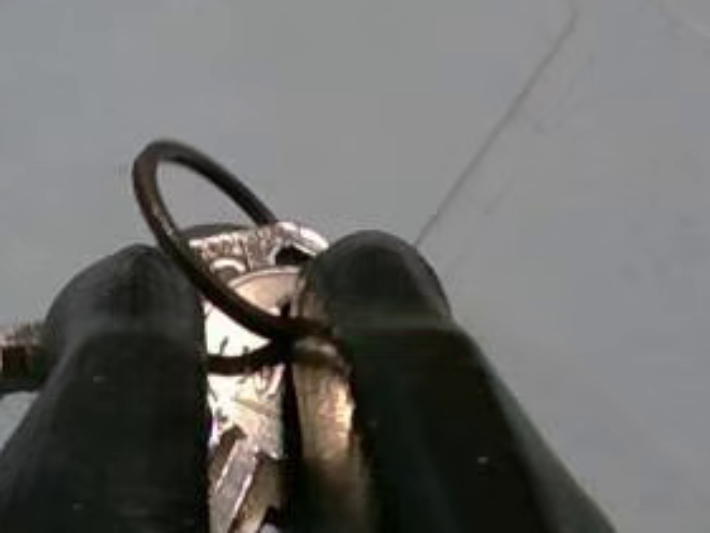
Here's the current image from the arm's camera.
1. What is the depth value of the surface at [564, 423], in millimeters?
~107 mm
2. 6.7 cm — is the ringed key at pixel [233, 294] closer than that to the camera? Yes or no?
No
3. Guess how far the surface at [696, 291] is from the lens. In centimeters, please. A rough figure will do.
~12 cm
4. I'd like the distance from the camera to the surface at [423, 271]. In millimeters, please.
~108 mm
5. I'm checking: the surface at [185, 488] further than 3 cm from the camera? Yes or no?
Yes
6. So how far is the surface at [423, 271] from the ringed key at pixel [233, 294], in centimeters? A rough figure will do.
~2 cm
